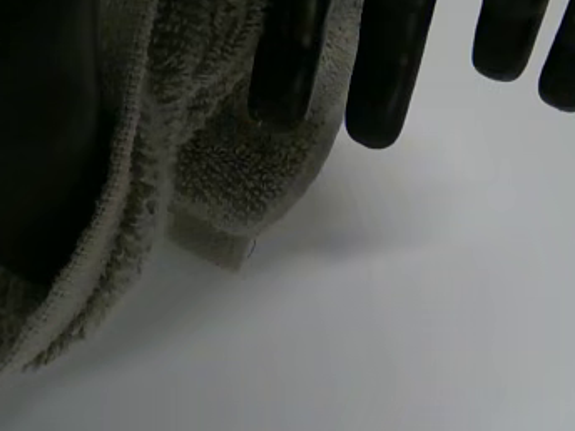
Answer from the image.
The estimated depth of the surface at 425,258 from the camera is 12.5 in.
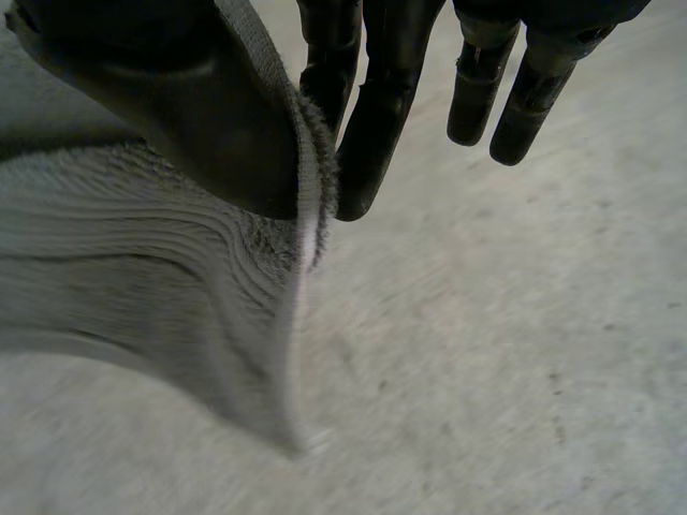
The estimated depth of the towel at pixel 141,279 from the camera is 21.6 in.
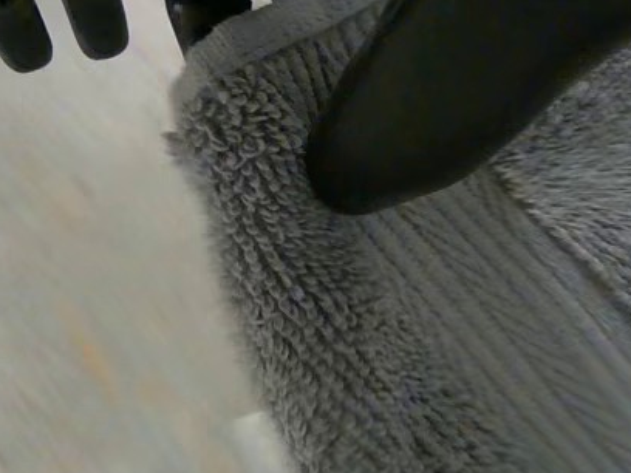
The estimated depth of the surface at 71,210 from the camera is 22.4 in.
